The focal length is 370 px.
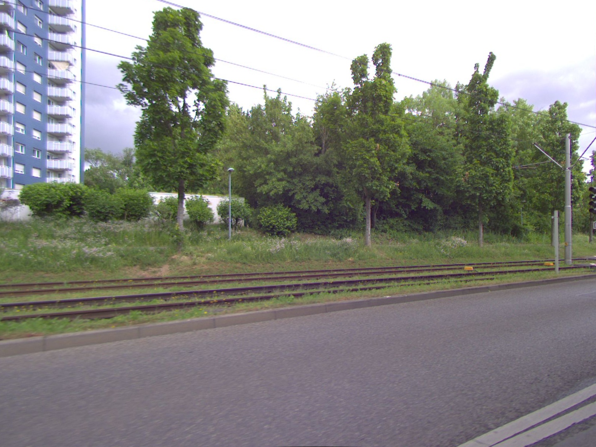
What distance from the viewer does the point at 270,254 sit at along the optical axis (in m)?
16.2

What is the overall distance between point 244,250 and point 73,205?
967 centimetres

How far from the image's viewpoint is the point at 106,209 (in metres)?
18.5

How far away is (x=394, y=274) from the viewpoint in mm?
12546

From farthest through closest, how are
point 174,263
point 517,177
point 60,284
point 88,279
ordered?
point 517,177
point 174,263
point 88,279
point 60,284

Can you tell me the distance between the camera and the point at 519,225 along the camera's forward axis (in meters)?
34.1

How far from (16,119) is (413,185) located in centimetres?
5607

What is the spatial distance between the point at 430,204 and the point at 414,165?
318cm

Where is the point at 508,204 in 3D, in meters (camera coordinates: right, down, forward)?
(19.45, -1.72, 32.87)

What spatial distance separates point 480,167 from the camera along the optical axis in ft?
77.5

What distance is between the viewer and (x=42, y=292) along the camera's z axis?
9.24m

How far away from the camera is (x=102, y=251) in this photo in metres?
13.5

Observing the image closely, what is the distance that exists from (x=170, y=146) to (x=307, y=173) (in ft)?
32.9

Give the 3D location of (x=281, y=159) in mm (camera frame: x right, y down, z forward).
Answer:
(-1005, -3866, 23039)

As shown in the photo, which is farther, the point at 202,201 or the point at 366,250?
the point at 202,201

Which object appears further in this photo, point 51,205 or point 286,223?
point 286,223

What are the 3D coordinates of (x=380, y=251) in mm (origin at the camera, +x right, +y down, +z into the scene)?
(4473, 1458, 19493)

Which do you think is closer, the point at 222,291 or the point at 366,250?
the point at 222,291

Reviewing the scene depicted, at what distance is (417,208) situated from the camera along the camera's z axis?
98.3 ft

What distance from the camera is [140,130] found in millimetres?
14801

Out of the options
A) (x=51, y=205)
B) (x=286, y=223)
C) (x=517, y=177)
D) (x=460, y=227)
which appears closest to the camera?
(x=51, y=205)

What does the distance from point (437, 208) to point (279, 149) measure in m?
12.5

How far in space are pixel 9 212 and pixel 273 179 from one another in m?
13.4
